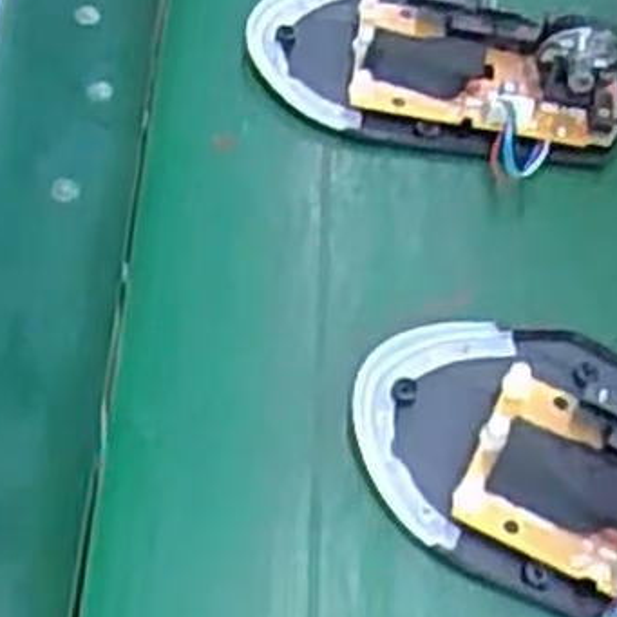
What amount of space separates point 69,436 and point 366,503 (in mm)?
74

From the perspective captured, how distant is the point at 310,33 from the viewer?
418 millimetres

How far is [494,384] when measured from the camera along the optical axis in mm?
355

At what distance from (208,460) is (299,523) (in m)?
0.028

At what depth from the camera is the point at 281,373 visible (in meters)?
0.353

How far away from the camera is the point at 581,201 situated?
398mm

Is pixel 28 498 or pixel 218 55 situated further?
pixel 218 55

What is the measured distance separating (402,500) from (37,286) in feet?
0.362

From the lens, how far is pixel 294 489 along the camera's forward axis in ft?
1.113

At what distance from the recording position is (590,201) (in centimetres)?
39.8

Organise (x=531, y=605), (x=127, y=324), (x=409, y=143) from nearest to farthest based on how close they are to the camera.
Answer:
(x=531, y=605), (x=127, y=324), (x=409, y=143)

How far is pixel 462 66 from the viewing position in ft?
1.344

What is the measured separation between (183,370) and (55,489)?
4.5 centimetres

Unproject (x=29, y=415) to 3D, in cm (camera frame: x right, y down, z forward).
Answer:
(-7.0, 2.7, 34.7)

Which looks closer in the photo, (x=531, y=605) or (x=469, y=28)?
(x=531, y=605)

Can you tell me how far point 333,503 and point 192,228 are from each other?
0.278 ft

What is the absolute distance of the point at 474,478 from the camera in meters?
0.335

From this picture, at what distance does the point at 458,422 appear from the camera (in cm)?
34.6

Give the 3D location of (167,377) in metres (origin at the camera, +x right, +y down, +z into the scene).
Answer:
(-0.036, 0.018, 0.355)

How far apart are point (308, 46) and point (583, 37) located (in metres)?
0.081

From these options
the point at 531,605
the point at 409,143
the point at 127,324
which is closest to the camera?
the point at 531,605

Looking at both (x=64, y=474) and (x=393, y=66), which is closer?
(x=64, y=474)

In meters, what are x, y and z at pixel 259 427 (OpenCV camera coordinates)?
(-0.012, 0.029, 0.347)
